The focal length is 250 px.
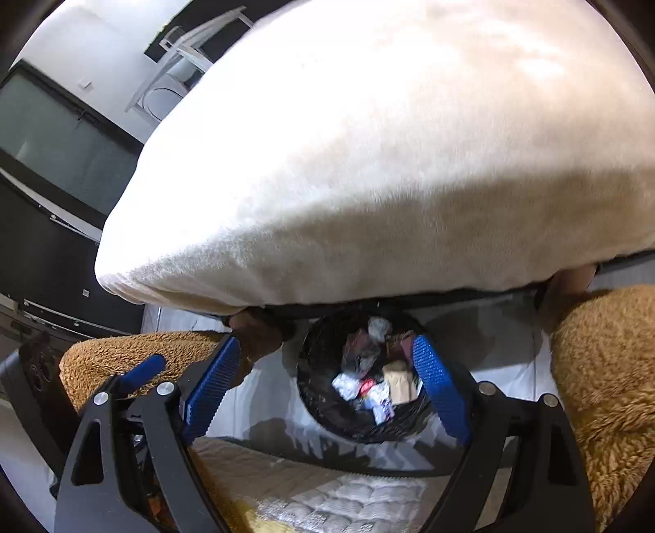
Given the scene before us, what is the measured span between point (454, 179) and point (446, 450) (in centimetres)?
52.4

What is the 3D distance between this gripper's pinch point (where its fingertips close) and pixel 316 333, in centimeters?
34.0

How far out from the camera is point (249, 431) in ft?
2.006

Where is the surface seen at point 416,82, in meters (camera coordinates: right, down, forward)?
(0.049, -0.101, 0.099)

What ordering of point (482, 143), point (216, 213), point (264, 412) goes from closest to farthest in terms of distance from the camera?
1. point (482, 143)
2. point (216, 213)
3. point (264, 412)

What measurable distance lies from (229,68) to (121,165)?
151.7 cm

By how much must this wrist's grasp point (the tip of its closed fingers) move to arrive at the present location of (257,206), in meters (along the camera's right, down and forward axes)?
(-0.040, -0.076, 0.012)

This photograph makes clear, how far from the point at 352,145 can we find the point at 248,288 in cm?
16.0

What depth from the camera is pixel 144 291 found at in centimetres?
26.5

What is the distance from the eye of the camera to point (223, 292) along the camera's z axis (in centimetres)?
24.4

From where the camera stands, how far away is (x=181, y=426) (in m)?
0.060

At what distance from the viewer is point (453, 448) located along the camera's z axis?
0.365 m

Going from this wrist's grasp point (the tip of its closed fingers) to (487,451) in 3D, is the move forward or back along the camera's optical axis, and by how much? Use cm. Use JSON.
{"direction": "back", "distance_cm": 8.4}

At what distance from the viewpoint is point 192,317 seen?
37.35 inches

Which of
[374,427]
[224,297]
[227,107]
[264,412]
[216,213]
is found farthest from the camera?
[264,412]

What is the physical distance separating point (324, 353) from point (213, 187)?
0.397 meters

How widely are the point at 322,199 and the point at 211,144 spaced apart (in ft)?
0.465

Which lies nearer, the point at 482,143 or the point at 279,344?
the point at 482,143

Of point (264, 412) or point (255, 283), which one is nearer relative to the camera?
point (255, 283)

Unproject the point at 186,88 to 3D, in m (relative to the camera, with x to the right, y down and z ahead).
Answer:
(-1.030, -1.378, 1.294)

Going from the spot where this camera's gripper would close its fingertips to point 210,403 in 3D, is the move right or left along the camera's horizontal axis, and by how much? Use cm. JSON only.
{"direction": "left", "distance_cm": 4.4}

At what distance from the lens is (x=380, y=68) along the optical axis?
0.374ft

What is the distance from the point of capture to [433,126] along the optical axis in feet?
0.307

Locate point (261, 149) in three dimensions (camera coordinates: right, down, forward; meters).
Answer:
(-0.041, -0.079, 0.146)

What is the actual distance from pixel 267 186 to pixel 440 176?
0.307 ft

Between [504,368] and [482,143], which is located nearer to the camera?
[482,143]

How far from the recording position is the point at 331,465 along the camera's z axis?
1.542ft
